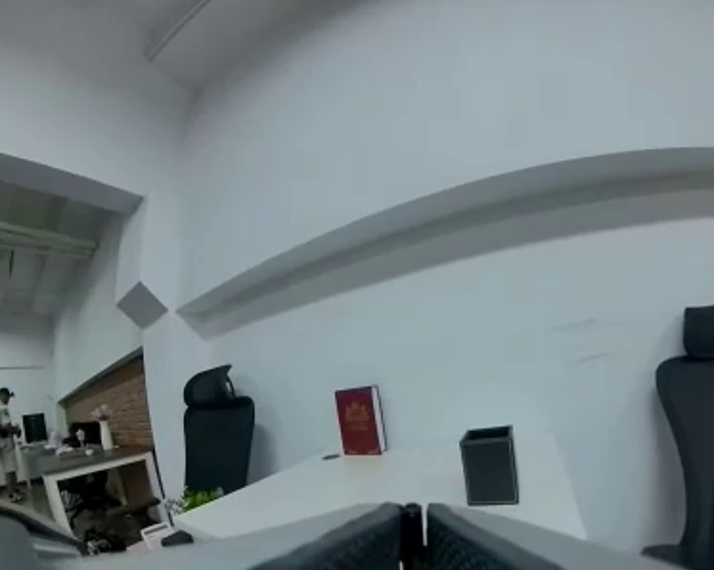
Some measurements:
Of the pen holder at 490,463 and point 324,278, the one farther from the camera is point 324,278.
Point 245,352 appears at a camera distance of 128 cm.
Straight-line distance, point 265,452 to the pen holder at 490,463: 109 cm.
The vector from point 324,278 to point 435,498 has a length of 86 cm.
